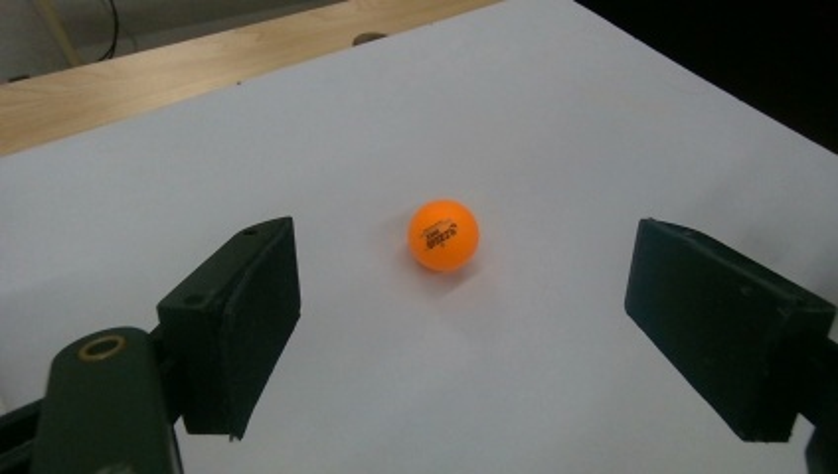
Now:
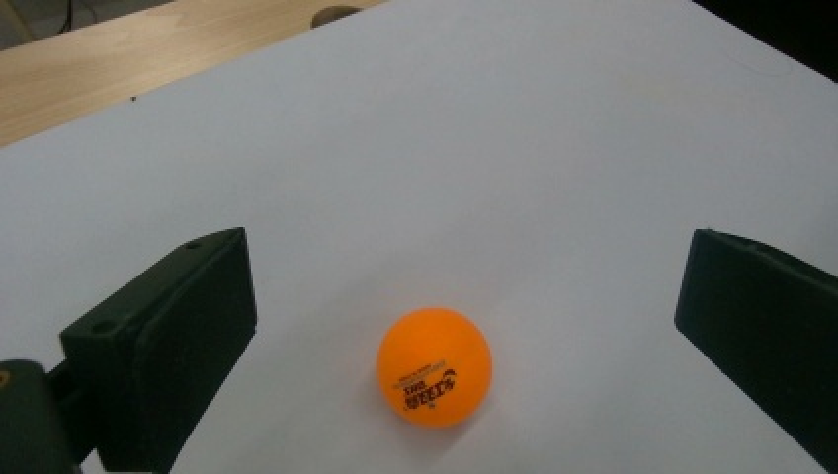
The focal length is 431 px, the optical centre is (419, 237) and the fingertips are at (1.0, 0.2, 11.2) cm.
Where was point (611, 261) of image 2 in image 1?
[565, 201]
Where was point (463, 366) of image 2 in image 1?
[461, 225]
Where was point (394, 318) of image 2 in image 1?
[418, 207]
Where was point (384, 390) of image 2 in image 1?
[412, 245]
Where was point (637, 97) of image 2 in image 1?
[591, 103]
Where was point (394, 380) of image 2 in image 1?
[420, 232]
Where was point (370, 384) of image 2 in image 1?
[401, 254]
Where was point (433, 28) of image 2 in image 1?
[441, 50]
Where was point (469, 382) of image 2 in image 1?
[464, 234]
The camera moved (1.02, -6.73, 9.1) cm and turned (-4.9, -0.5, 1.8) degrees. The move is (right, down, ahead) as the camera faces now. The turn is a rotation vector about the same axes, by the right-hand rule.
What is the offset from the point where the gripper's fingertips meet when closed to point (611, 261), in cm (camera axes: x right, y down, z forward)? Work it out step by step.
In image 1: (565, 201)
Lens distortion: small
Corrected for the turn = (565, 201) rotated by (4.9, 0.5, -1.8) degrees = (569, 159)
Disparity in y = 159 - 261 = -102 px
Pixels from centre = 159 - 237 = -78 px
Depth = (focal length × move down - pixels from centre × move ahead) / disparity = (431 × (-6.73) - (-78) × 9.1) / (-102) = (-2900.63 - (-709.8)) / (-102) = -2190.83 / (-102) = 21.5 cm
Right of the camera = (x - centre x) × depth / focal length = (611 - 419) × 21.5 / 431 = 9.6 cm
Down from the camera = (y - centre y) × depth / focal length = (261 - 237) × 21.5 / 431 = 1.2 cm
Offset = (right, down, depth) - fingertips = (9.6, 1.2, 21.5) - (1.0, 0.2, 11.2) = (8.6, 1.0, 10.3) cm
Would closing now pinch that exact spot? no
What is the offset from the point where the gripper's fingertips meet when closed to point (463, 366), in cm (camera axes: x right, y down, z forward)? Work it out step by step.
In image 1: (461, 225)
Lens distortion: small
Corrected for the turn = (461, 225) rotated by (4.9, 0.5, -1.8) degrees = (464, 187)
Disparity in y = 187 - 366 = -179 px
Pixels from centre = 187 - 237 = -50 px
Depth = (focal length × move down - pixels from centre × move ahead) / disparity = (431 × (-6.73) - (-50) × 9.1) / (-179) = (-2900.63 - (-455)) / (-179) = -2445.63 / (-179) = 13.7 cm
Right of the camera = (x - centre x) × depth / focal length = (463 - 419) × 13.7 / 431 = 1.4 cm
Down from the camera = (y - centre y) × depth / focal length = (366 - 237) × 13.7 / 431 = 4.1 cm
Offset = (right, down, depth) - fingertips = (1.4, 4.1, 13.7) - (1.0, 0.2, 11.2) = (0.4, 3.9, 2.5) cm
Would closing now pinch that exact spot? no
